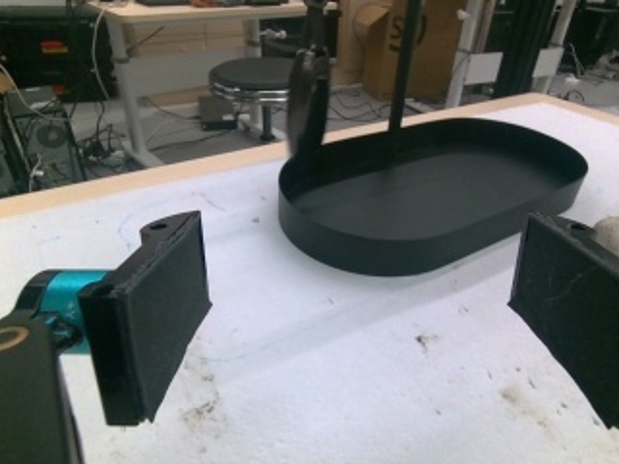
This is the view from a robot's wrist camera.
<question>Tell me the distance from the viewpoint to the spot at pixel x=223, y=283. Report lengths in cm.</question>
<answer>Looks like 26.7 centimetres.</answer>
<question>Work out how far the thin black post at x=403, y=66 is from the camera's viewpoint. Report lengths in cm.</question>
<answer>The depth is 35.3 centimetres.</answer>
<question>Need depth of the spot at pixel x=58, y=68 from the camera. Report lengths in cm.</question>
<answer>Its depth is about 225.4 centimetres.</answer>
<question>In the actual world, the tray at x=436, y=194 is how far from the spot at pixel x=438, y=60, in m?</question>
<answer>approx 2.560 metres</answer>
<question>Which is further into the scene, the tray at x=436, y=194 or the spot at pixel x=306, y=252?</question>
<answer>I think the tray at x=436, y=194.</answer>
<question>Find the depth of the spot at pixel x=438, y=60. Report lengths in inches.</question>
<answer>Around 102.4 inches.</answer>
